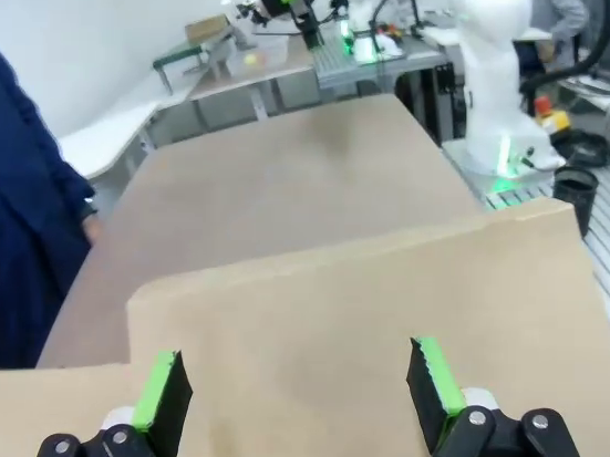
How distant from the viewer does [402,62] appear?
1587 millimetres

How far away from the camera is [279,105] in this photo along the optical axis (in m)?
2.617

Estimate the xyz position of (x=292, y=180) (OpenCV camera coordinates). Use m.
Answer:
(-0.019, -0.074, 0.620)

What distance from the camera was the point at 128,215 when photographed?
0.655m

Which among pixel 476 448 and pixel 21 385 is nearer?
pixel 476 448

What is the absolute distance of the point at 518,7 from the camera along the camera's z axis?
53.7 centimetres

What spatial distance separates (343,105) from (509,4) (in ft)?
1.381

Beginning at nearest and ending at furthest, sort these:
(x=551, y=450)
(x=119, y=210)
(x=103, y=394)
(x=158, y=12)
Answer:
1. (x=551, y=450)
2. (x=103, y=394)
3. (x=119, y=210)
4. (x=158, y=12)

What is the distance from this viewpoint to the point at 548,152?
2.372ft

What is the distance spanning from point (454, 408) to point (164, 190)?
2.222 feet

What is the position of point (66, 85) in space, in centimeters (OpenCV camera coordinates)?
(-150.9, -93.3, 214.6)

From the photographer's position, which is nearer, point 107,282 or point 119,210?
point 107,282

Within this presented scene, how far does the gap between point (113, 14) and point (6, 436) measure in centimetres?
327.8

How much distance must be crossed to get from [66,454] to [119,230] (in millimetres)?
601

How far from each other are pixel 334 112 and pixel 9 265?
67.6cm

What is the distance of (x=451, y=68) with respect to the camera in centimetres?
177.1

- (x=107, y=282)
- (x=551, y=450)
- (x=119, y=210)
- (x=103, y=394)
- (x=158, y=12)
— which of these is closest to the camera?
(x=551, y=450)

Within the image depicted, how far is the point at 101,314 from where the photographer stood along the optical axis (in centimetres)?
45.9

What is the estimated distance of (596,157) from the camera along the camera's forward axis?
70.9 cm

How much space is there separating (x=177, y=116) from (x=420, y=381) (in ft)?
9.227

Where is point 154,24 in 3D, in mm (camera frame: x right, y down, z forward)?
(-1195, -1659, 2802)

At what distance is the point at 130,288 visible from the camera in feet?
1.600

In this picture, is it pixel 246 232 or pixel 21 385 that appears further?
pixel 246 232
